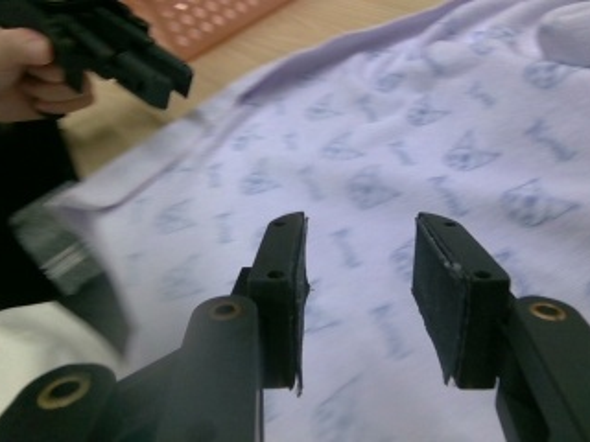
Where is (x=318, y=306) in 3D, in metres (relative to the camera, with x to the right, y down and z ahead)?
(0.011, 0.041, 0.192)

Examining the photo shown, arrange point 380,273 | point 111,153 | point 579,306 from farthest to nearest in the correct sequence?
point 111,153 → point 380,273 → point 579,306

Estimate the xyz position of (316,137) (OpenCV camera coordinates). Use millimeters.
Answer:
(15, -58, 278)

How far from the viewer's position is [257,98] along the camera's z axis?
34.1 cm

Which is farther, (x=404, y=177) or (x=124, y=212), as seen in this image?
(x=124, y=212)

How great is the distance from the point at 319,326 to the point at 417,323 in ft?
0.15

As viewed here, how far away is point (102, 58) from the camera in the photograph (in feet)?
0.94

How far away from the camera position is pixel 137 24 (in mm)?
325

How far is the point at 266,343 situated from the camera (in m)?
0.08

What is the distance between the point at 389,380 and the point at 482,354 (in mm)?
96

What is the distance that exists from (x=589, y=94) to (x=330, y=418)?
0.23 m

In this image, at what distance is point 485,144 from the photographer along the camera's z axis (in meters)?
0.22

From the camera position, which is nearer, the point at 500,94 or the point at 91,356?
the point at 500,94

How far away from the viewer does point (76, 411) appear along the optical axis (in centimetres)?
5.3

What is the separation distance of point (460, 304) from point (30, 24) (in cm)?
34.1

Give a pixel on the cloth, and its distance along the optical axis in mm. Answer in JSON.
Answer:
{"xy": [506, 139], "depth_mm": 218}

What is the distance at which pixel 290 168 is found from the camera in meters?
0.27

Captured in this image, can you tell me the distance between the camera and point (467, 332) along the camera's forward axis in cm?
7.0
